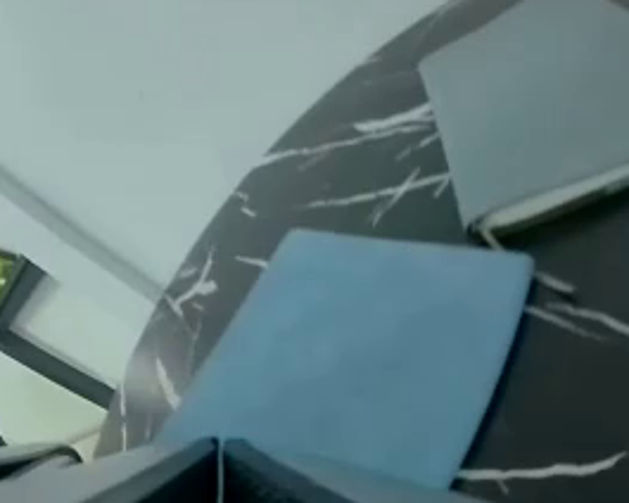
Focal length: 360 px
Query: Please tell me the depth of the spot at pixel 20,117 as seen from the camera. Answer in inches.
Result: 17.5
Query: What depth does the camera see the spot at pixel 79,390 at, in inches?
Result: 51.1
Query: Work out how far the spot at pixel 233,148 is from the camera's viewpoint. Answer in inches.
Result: 21.8
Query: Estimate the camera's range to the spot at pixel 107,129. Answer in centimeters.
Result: 49.4
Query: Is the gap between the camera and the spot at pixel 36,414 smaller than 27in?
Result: No
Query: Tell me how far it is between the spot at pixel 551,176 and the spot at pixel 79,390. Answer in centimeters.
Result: 173.7
